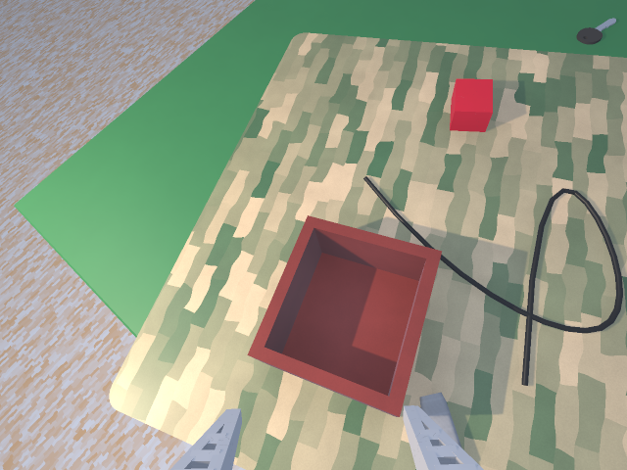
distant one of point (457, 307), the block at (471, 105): The block at (471, 105)
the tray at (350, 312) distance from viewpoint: 26.0 centimetres
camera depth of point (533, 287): 24.8 centimetres
